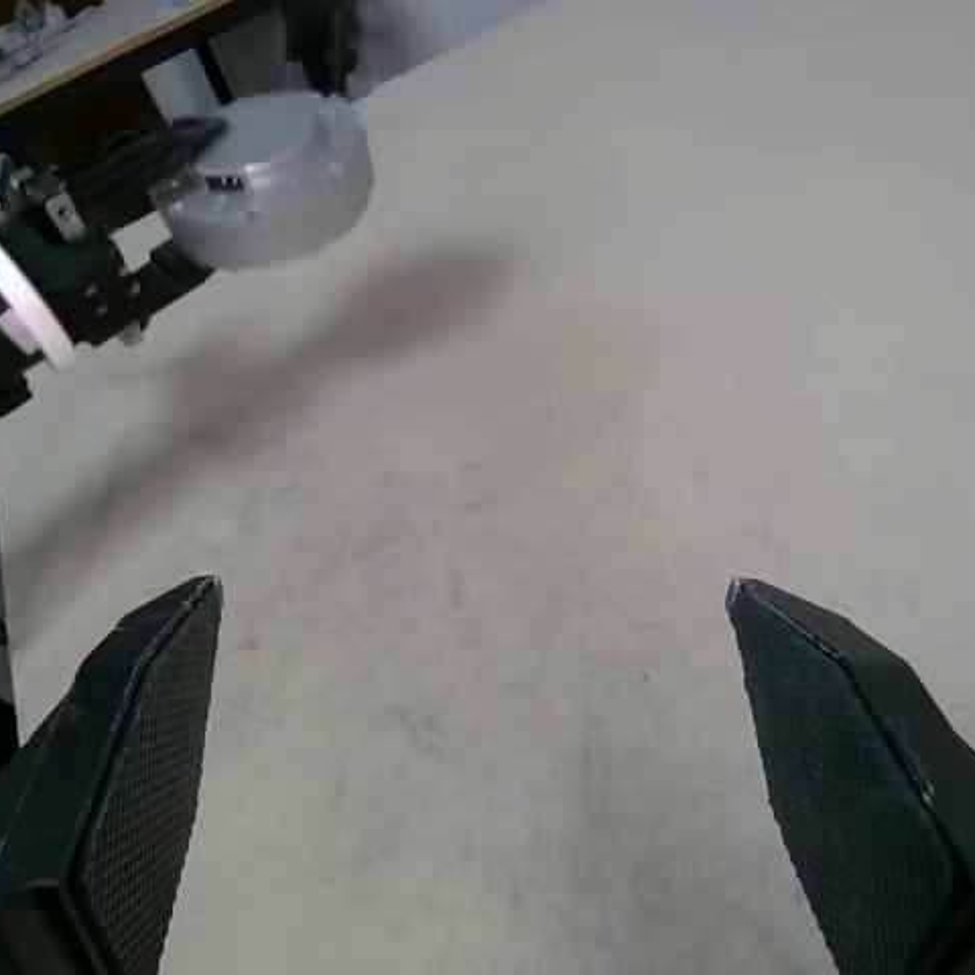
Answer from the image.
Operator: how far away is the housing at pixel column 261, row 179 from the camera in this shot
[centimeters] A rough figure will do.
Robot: About 27 centimeters from the camera.
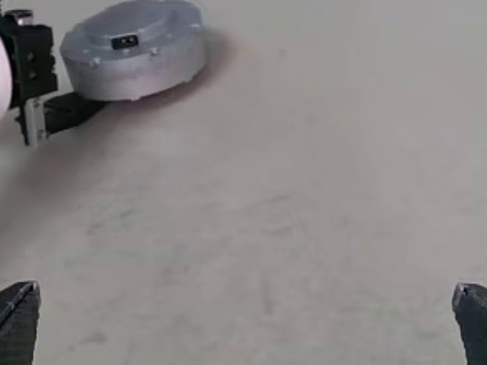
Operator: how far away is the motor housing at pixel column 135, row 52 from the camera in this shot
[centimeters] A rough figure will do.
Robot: About 37 centimeters from the camera.
